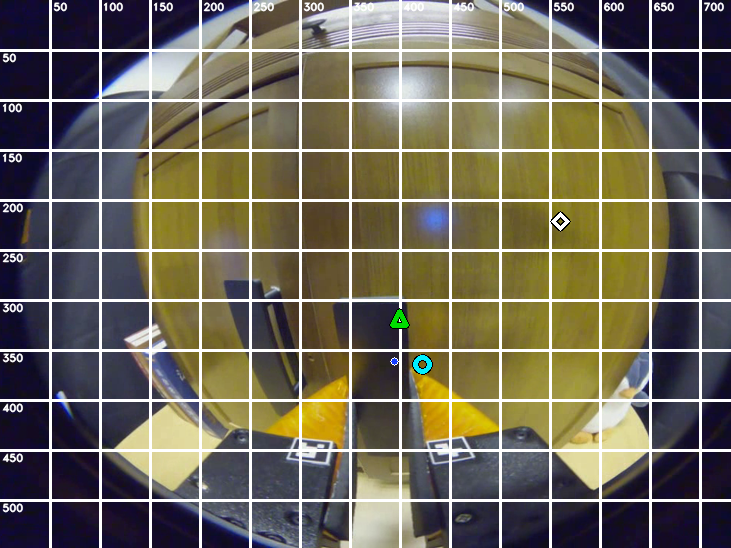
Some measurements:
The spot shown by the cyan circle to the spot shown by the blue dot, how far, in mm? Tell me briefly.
Around 67 millimetres.
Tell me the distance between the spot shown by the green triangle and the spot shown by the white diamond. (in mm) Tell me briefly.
Around 116 millimetres.
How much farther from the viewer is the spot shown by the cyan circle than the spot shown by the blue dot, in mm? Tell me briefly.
It's 55 millimetres deeper.
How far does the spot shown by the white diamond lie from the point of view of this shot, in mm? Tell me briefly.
Close to 107 millimetres.
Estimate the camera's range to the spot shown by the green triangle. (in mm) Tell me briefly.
About 100 millimetres.
